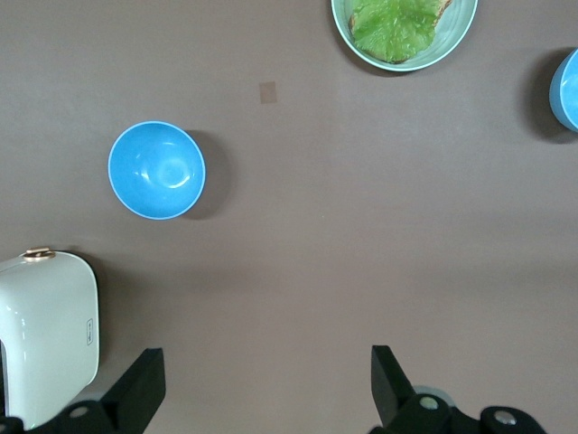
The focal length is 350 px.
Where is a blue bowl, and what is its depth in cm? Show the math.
Position in the image: (155, 160)
Edge pixels: (157, 121), (157, 219)
Size in the image = 219 - 121 = 98 px
Actual size ≈ 13.4 cm
Distance from the camera = focal length * actual size / size in the image = 350 * 13.4 / 98 = 47.9 cm
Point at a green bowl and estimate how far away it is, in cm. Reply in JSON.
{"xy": [456, 20], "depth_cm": 48.7}
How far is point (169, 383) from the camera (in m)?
0.594
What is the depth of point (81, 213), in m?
0.546
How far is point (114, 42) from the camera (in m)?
0.503
